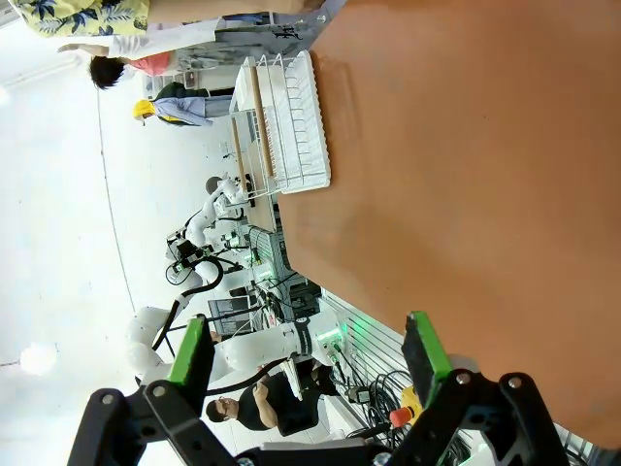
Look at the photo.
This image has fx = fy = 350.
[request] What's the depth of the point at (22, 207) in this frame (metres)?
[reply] 3.96m
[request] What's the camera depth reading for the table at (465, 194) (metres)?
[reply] 0.38m
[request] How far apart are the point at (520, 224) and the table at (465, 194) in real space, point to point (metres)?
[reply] 0.08m
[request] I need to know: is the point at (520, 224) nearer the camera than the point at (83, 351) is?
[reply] yes
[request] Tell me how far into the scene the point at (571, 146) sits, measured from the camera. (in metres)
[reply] 0.23m
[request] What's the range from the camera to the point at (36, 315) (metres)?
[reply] 4.05m
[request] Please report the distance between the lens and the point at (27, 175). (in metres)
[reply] 3.94m
